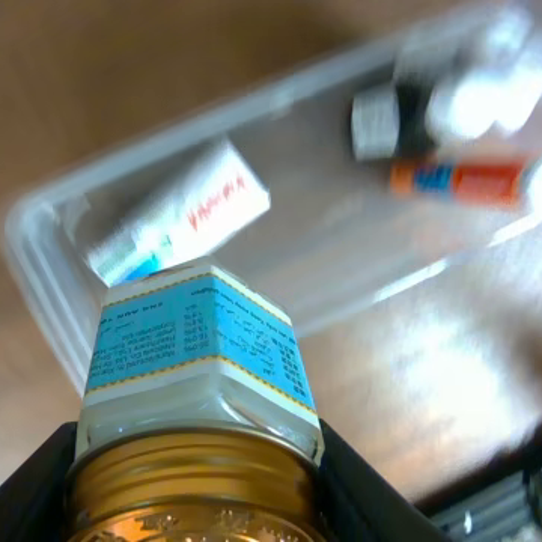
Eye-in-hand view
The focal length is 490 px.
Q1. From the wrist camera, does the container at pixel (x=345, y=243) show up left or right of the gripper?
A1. I'm going with right.

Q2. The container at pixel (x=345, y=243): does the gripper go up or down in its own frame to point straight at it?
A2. Go down.

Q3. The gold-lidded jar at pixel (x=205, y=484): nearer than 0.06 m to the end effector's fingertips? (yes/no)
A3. Yes.

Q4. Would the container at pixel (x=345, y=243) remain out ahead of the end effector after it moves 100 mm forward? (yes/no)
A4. Yes.

